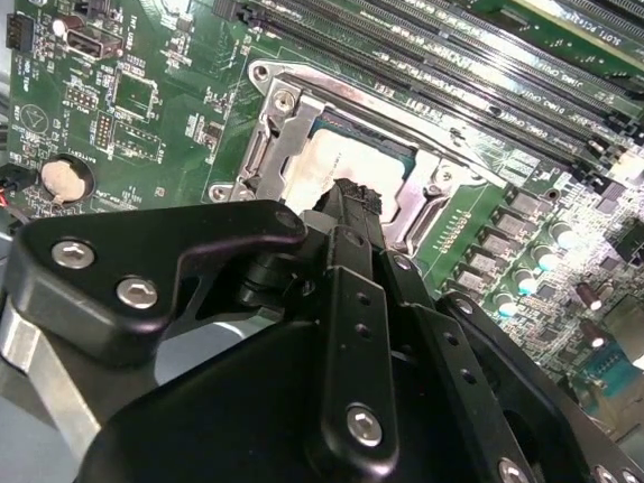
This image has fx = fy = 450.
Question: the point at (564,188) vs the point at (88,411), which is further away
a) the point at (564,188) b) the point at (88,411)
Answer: a) the point at (564,188)

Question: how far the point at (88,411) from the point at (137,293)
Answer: 1.8 cm

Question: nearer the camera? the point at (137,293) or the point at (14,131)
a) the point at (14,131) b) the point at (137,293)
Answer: b) the point at (137,293)

